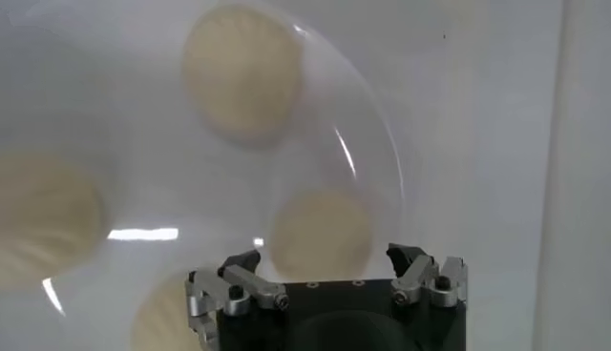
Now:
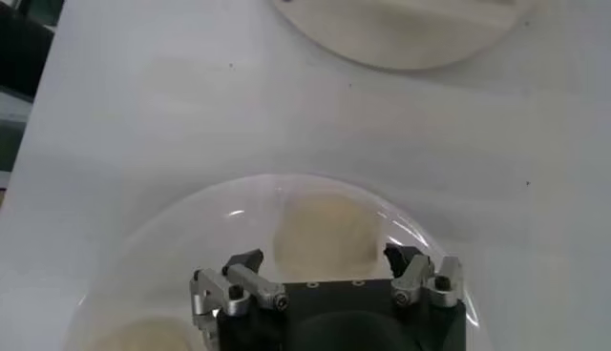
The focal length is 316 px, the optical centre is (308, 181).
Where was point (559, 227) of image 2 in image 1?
[475, 85]
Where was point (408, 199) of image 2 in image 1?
[340, 44]
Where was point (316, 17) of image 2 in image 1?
out of view
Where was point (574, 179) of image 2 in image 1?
[491, 42]
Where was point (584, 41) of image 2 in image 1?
out of view
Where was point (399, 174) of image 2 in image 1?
[332, 16]
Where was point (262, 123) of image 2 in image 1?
out of view
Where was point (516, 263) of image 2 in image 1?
[436, 115]
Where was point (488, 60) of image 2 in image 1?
out of view
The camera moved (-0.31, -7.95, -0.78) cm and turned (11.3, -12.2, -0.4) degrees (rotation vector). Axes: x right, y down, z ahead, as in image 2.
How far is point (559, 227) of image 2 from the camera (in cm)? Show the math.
Same point in image 1: (475, 85)
Lens distortion: small
Without the rotation = (475, 85) rotated by (-11.3, 12.2, 0.4) degrees = (564, 143)
Parallax in y = 143 - 227 = -84 px
Pixels from centre = 143 - 181 = -38 px
Depth = (focal length × move down - pixels from centre × move ahead) / parallax = (316 × (-7.95) - (-38) × (-0.78)) / (-84) = (-2512.2 - 29.64) / (-84) = -2541.84 / (-84) = 30.3 cm
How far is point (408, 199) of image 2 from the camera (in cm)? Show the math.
Same point in image 1: (340, 44)
Lens distortion: small
Without the rotation = (340, 44) rotated by (-11.3, 12.2, 0.4) degrees = (407, 109)
Parallax in y = 109 - 199 = -90 px
Pixels from centre = 109 - 181 = -72 px
Depth = (focal length × move down - pixels from centre × move ahead) / parallax = (316 × (-7.95) - (-72) × (-0.78)) / (-90) = (-2512.2 - 56.16) / (-90) = -2568.36 / (-90) = 28.5 cm
